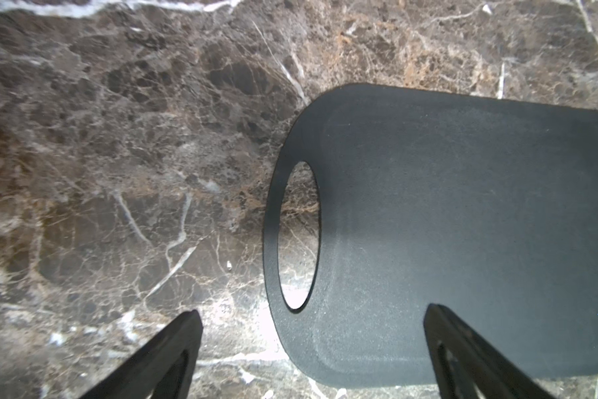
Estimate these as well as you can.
### Is the matte cutting board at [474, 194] left or right of the gripper, and by how much in mm?
right 133 mm

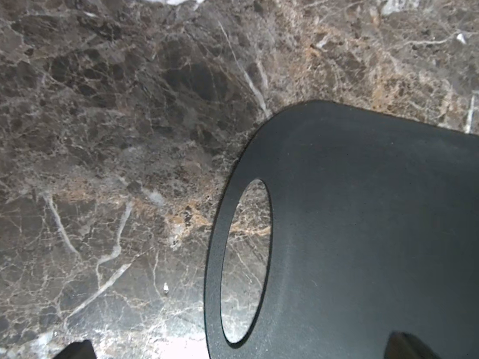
### Is the matte cutting board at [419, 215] left or right of the gripper, and by how much in mm?
right 135 mm

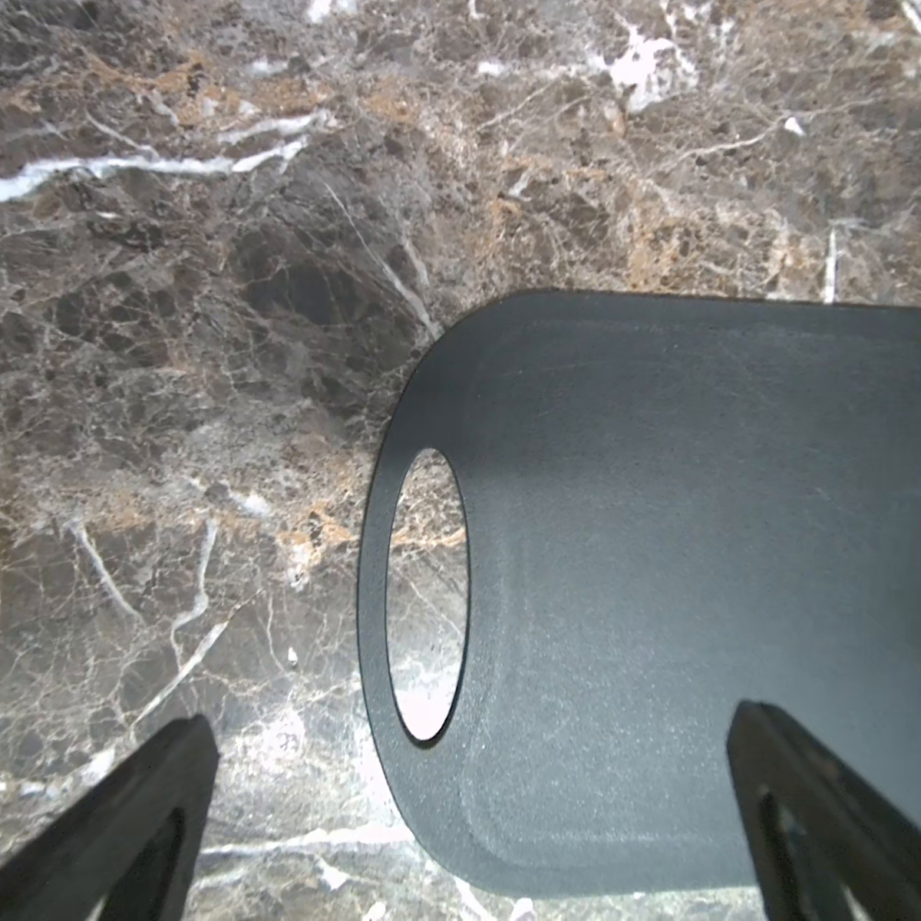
### Is the matte cutting board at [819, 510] left or right of the gripper, and by how much in mm?
right 142 mm

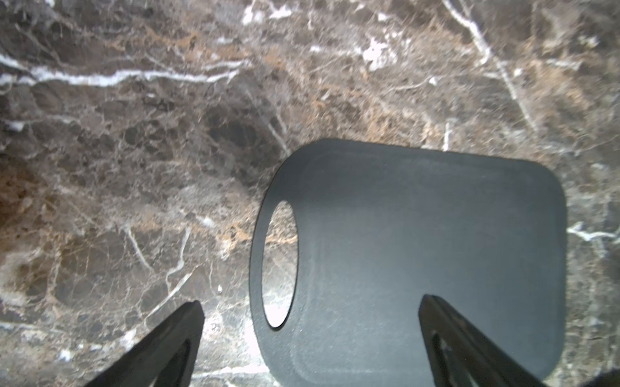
### Is the matte cutting board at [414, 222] left or right of the gripper, and by how much in mm?
right 104 mm

